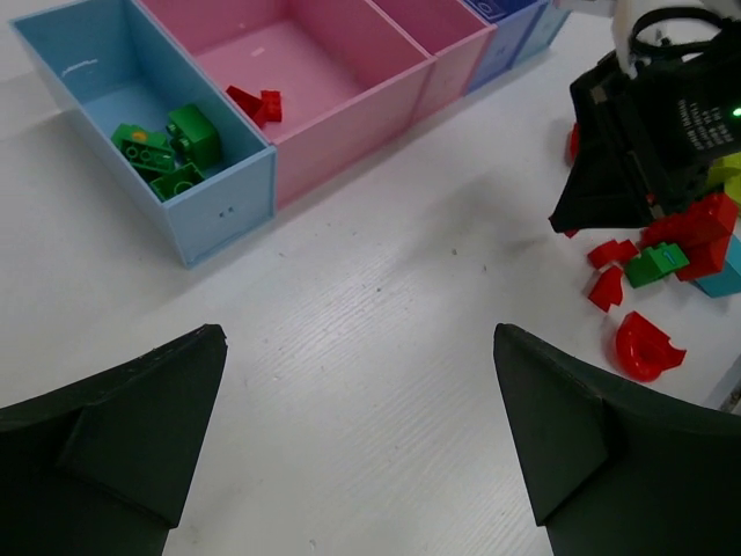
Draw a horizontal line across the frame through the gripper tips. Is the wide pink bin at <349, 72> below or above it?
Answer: above
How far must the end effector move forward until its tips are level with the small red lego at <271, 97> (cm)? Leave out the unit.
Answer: 26.6
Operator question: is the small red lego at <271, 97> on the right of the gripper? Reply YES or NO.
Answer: NO
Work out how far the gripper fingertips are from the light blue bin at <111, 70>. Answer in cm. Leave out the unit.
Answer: 32.0
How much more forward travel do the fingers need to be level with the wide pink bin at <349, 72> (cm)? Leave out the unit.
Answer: 32.0
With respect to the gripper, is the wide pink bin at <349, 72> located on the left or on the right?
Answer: left
